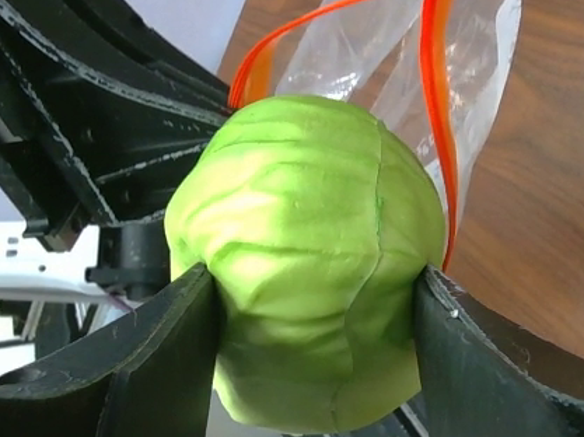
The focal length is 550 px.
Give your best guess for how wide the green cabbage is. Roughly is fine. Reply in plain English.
0.06 m, roughly.

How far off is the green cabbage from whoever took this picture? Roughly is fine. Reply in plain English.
It's roughly 0.12 m from the lens.

